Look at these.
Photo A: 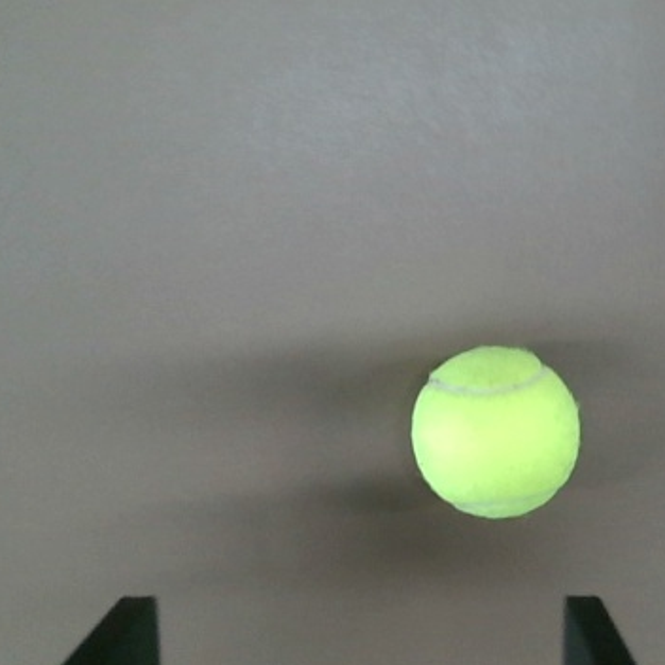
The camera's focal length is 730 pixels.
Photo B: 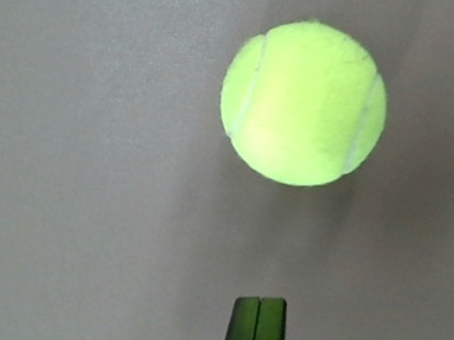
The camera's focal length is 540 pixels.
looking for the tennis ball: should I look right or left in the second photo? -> right
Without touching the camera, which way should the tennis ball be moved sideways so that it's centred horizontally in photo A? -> left
